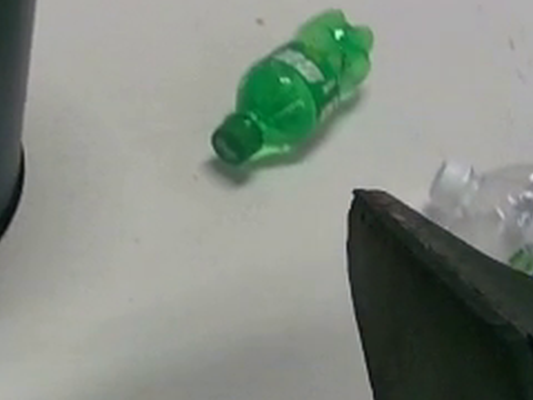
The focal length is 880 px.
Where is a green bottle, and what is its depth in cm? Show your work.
Position in the image: (292, 90)
Edges: (260, 61), (321, 119)
Apparent size = √((321 − 260)² + (119 − 61)²) = 84 px
True size ≈ 5.8 cm
Distance = focal length × true size ÷ apparent size = 880 × 5.8 ÷ 84 = 60.8 cm
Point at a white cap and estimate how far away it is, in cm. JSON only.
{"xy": [454, 181], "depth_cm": 57.6}
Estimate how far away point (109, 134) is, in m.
0.611
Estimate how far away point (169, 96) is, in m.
0.647
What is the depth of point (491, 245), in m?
0.568
